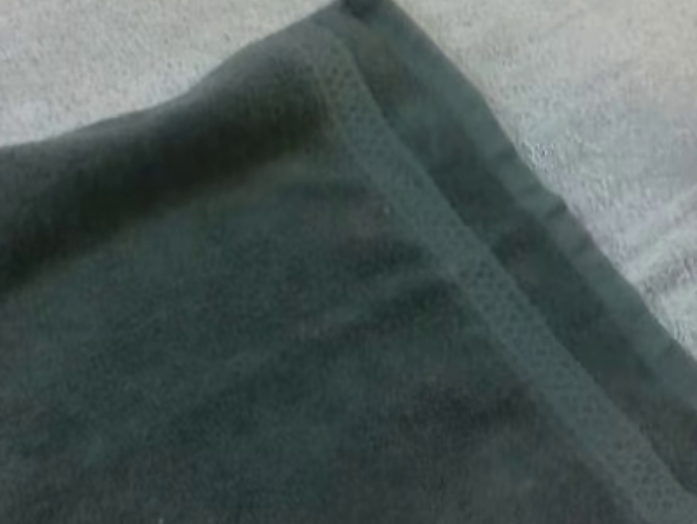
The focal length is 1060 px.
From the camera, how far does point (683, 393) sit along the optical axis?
0.39 metres

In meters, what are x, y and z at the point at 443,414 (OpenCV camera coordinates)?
(0.033, 0.053, 0.364)

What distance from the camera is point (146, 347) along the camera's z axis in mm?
355

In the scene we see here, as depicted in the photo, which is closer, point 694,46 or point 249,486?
point 249,486

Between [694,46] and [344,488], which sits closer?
[344,488]

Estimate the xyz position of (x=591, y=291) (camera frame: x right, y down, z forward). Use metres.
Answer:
(0.094, 0.011, 0.406)

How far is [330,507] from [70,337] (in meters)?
0.10

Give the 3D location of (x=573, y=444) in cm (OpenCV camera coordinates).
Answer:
(8.0, 6.4, 37.0)

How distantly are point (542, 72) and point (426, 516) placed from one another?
0.23 m

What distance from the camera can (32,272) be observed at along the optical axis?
14.15 inches

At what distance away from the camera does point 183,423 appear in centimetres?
34.3

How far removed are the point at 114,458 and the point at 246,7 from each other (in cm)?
21.5

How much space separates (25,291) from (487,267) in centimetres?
16.3

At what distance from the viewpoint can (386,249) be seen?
395 millimetres

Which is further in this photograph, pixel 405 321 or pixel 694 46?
pixel 694 46

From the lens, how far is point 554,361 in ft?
1.26

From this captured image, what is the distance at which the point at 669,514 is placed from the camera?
36.7 cm

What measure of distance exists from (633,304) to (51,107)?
23.3 cm

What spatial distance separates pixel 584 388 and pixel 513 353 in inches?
1.15

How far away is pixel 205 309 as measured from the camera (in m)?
0.37

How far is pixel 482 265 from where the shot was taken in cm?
40.2
